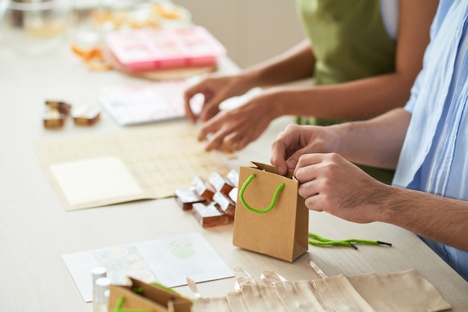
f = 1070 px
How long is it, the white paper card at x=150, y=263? 0.23 m
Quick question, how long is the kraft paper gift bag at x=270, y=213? 0.15 m
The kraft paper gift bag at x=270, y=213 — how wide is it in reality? 0.11 m
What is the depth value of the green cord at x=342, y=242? 1.65 m
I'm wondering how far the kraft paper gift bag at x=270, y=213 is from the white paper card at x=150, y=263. 0.19 m
